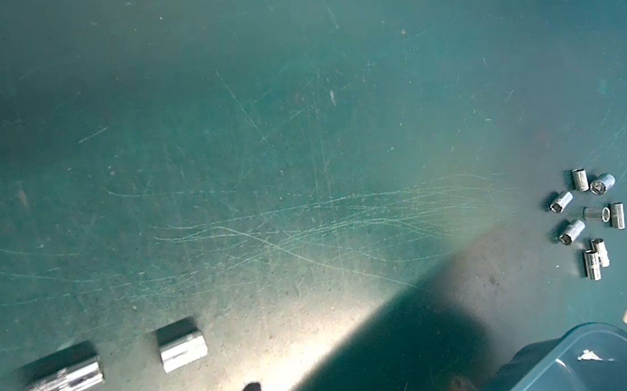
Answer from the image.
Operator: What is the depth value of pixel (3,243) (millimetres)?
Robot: 166 mm
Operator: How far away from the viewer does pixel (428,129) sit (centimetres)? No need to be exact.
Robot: 26 cm
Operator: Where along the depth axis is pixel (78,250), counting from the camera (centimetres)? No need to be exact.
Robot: 18 cm
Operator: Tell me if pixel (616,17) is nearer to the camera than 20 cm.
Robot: no
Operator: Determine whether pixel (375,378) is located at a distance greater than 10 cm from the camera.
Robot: yes
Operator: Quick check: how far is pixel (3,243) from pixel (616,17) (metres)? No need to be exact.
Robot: 0.54 m
